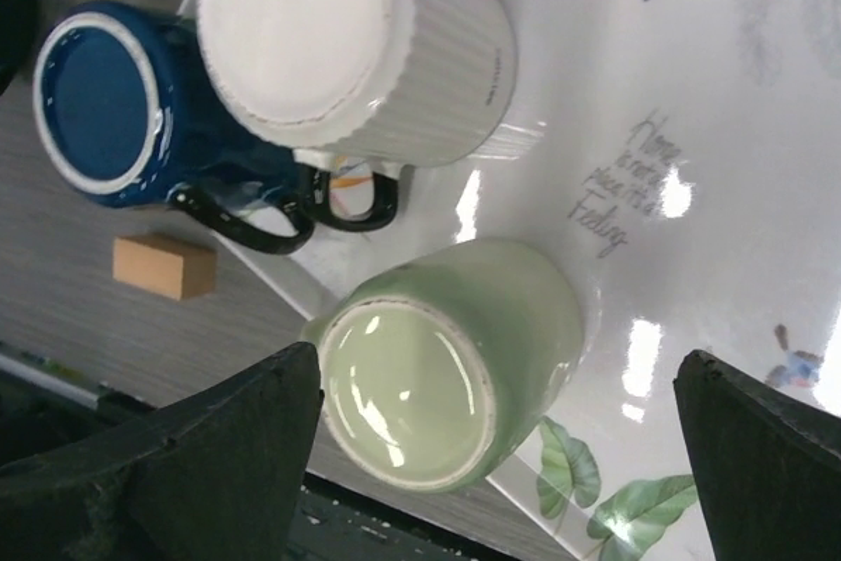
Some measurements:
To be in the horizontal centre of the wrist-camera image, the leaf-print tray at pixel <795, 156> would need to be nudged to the left.
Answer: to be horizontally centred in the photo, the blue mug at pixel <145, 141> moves right.
